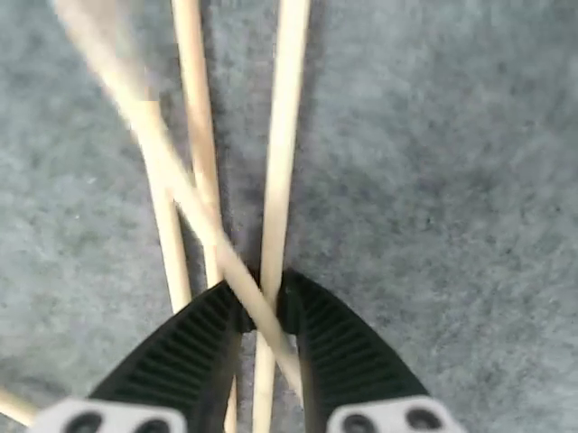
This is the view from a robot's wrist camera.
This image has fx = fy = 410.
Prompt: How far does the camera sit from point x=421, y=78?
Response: ~0.107 meters

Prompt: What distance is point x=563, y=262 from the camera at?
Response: ~0.125 meters

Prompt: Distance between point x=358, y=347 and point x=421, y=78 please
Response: ~0.070 meters

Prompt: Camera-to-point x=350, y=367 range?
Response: ~0.090 meters

